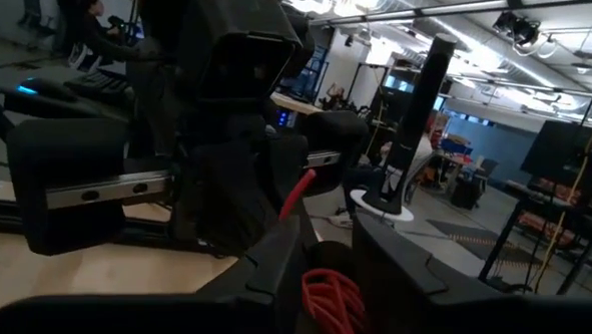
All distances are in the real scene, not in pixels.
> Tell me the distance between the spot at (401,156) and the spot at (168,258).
Around 1574 mm
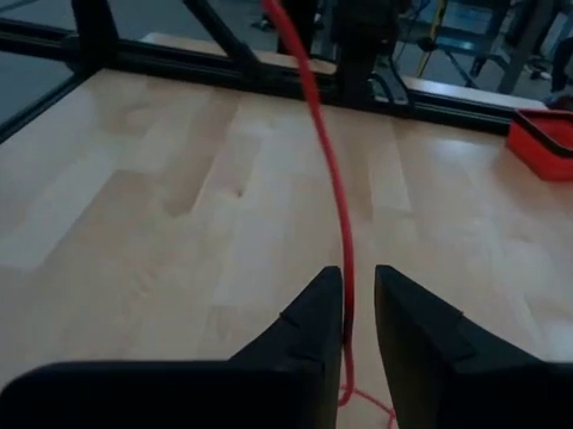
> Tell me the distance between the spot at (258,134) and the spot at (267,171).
Around 80 mm
